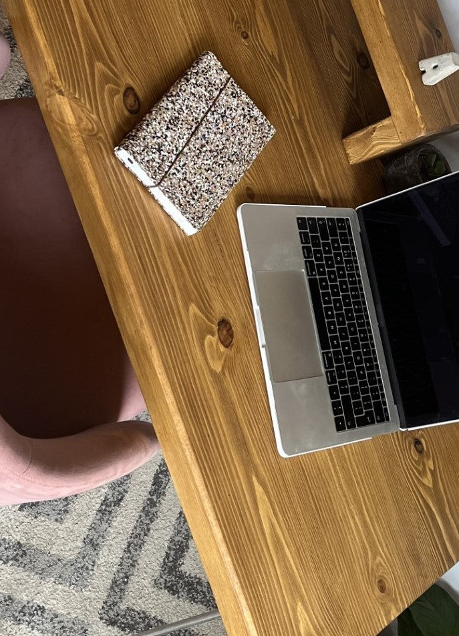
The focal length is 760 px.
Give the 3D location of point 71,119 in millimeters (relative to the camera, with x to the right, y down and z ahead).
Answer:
(-188, -237, 902)

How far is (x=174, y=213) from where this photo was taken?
3.06 feet

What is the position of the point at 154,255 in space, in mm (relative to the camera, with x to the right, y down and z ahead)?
(-91, -77, 926)

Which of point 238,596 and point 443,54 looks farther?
point 443,54

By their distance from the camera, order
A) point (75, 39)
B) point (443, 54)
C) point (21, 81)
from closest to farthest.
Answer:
point (75, 39), point (443, 54), point (21, 81)

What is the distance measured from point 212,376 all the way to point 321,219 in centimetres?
32

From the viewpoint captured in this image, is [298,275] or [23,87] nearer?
[298,275]

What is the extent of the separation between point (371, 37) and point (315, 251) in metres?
0.33

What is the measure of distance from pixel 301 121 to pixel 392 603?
0.71 m

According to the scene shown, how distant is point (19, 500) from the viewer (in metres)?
1.03

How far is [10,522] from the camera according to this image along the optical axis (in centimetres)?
168

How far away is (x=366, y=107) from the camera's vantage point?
49.9 inches

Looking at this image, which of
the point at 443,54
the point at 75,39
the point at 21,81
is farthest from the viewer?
the point at 21,81

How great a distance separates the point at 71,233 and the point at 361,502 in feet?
1.99

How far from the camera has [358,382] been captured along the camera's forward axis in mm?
1102

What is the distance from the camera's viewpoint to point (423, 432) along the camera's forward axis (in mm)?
1191

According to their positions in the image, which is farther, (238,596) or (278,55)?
(278,55)

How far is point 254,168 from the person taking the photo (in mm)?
1058

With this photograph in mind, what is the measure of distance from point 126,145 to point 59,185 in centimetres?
35

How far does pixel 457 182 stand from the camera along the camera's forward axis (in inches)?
43.2

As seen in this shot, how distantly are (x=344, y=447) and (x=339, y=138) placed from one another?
49 cm

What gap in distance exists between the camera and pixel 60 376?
1.18 m

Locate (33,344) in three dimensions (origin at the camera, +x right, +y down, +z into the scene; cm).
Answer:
(-29, 4, 117)
